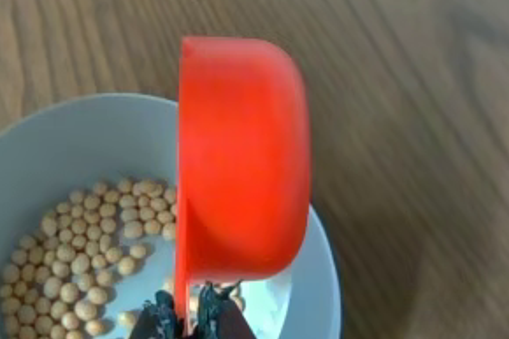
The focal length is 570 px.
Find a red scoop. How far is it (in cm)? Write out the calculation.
Position in the image: (241, 158)
Edge pixels: (178, 177), (309, 177)
Apparent span = 309 - 178 = 131 px
Physical span: about 2.6 cm
Depth = focal length * physical span / apparent span = 570 * 2.6 / 131 = 11.3 cm
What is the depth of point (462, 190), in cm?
26.7
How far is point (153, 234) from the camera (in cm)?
21.4
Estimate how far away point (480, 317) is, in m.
0.24
